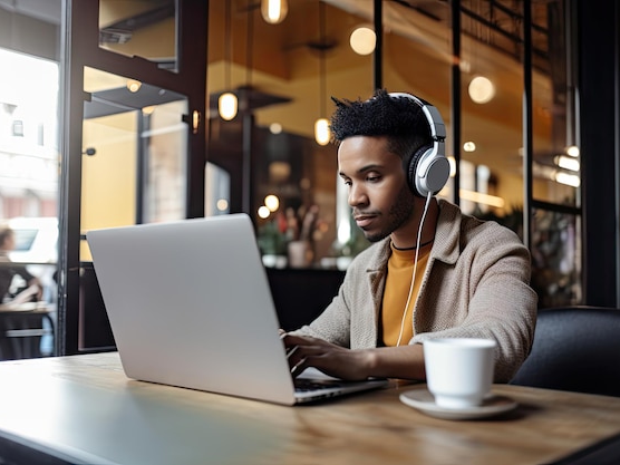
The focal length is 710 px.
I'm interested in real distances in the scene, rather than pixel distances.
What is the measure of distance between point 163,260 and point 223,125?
7289 millimetres

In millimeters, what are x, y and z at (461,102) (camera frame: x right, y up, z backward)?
(891, 769, -4205)

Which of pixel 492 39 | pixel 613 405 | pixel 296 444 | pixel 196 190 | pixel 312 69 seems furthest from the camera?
pixel 312 69

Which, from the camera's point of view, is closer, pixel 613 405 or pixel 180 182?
pixel 613 405

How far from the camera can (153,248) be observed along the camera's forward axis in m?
1.02

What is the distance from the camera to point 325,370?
1.08 m

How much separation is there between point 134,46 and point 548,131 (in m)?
3.06

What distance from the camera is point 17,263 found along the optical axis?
3597 millimetres

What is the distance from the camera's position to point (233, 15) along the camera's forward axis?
258 inches

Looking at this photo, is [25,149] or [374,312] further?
[25,149]

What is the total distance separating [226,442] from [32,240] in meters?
3.23

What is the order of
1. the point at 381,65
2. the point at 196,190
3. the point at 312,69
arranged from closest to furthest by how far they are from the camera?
the point at 196,190 → the point at 381,65 → the point at 312,69

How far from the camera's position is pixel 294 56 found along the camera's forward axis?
769 centimetres

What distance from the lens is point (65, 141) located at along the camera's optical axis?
2339 mm

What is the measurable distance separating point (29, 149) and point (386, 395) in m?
2.30

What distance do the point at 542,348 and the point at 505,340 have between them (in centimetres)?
43

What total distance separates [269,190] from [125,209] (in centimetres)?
601

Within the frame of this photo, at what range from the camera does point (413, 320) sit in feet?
4.83

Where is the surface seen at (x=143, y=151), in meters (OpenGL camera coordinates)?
(-0.76, 0.37, -3.25)

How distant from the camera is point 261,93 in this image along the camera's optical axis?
7608mm

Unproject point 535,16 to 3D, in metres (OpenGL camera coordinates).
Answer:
(1.43, 1.37, -4.51)

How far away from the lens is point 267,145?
949 cm
